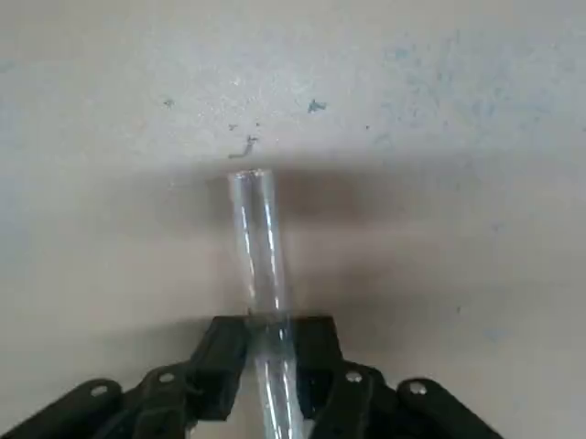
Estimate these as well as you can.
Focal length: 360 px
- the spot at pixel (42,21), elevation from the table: 0.0 centimetres.
